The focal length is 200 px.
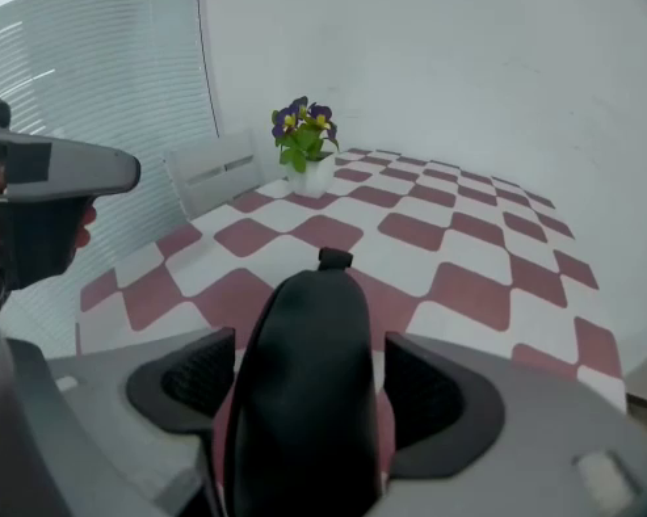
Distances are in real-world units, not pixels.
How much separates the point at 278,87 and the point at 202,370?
0.91m

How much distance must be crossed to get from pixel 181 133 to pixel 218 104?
0.16 meters

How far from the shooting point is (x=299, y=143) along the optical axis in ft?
0.75

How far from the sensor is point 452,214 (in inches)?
10.96

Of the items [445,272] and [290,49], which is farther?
[290,49]

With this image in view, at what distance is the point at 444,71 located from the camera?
337mm

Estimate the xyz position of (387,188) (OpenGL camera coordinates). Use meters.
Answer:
(0.122, 0.128, -0.347)

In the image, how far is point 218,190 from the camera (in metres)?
0.63

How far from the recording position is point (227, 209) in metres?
0.30

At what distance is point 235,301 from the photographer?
0.566 ft

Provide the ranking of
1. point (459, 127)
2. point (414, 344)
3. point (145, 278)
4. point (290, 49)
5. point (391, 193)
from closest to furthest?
point (414, 344), point (145, 278), point (391, 193), point (459, 127), point (290, 49)

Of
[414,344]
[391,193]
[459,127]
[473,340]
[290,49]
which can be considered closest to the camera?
[414,344]

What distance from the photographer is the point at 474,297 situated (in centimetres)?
17.1

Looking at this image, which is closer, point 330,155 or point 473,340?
point 473,340

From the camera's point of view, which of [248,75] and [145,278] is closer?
[145,278]

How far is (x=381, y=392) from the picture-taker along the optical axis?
5.23 inches

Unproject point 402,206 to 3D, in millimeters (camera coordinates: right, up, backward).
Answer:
(125, 79, -296)

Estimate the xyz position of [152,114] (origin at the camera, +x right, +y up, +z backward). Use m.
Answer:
(-0.482, 0.396, -0.354)

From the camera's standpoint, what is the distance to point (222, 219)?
10.90 inches

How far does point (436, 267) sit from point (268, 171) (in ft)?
2.62

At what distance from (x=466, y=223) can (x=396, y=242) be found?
13.1 centimetres

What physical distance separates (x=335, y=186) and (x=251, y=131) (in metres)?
0.52

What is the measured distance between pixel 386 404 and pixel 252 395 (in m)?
0.10
